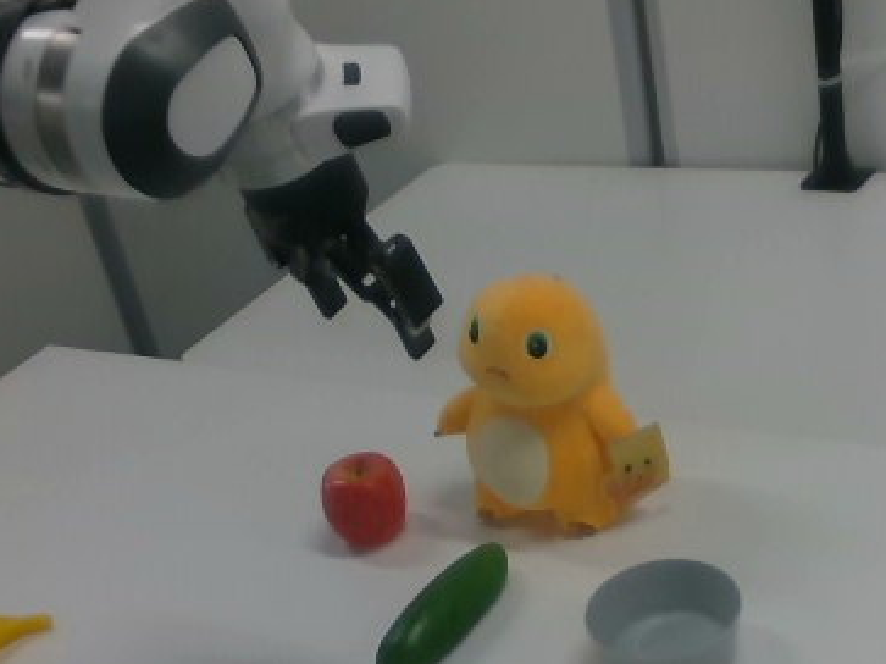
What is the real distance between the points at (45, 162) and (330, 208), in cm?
18.9
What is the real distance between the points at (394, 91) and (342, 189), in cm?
7.6
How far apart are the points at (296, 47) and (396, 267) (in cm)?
14.9
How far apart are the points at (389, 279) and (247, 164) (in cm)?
11.5
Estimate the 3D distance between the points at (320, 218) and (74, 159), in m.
0.183
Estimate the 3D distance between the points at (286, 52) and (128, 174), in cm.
13.6
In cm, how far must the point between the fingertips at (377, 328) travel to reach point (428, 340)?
5.6
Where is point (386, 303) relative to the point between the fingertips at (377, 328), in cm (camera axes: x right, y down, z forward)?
1.4, -0.8, -7.2
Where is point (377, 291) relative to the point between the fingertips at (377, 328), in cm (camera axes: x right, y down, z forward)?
0.7, -1.6, -7.4
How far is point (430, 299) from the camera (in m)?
0.966
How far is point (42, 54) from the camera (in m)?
0.768
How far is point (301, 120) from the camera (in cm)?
86.2
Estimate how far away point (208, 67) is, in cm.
77.1
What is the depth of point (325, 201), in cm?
91.5
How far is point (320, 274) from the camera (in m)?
1.044
